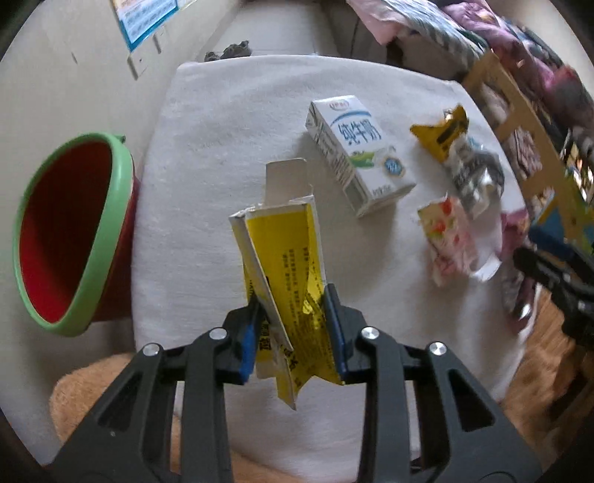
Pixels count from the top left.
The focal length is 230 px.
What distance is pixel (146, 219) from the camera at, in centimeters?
About 17.6 centimeters.

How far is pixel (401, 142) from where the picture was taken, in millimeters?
Maybe 227 millimeters.

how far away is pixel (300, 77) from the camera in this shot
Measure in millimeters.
Estimated at 244 millimeters.

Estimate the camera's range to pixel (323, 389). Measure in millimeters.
Roughly 151 millimeters.

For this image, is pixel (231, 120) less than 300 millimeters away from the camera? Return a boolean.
true

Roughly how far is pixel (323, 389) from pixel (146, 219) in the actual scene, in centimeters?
approx 21.0 centimeters

